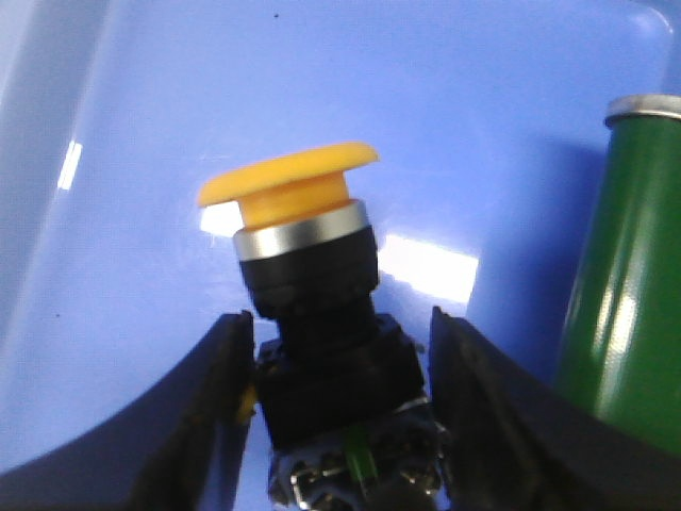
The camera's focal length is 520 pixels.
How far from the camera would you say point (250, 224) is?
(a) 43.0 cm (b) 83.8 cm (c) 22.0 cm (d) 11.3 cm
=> (d) 11.3 cm
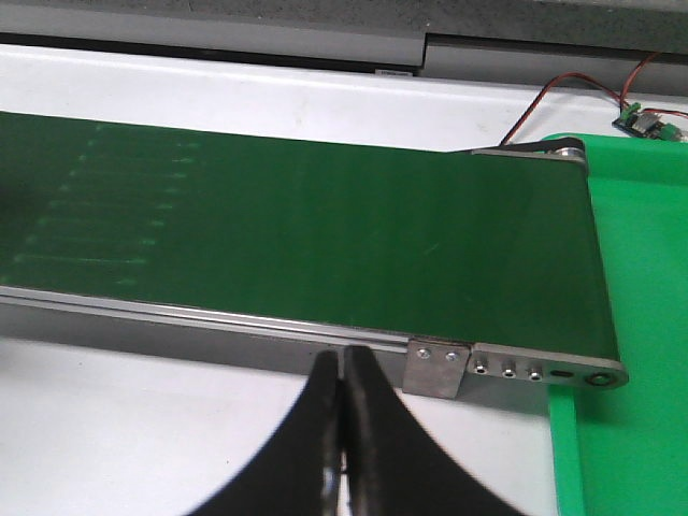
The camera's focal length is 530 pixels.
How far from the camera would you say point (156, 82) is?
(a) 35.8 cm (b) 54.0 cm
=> (b) 54.0 cm
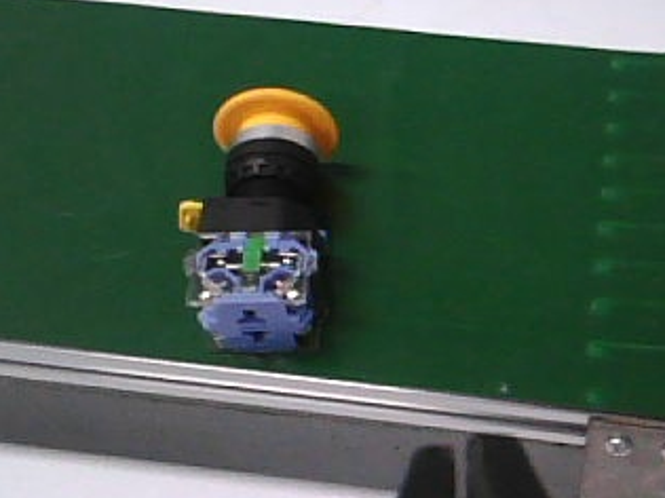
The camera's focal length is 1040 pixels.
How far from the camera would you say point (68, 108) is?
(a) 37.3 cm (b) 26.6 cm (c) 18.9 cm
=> (a) 37.3 cm
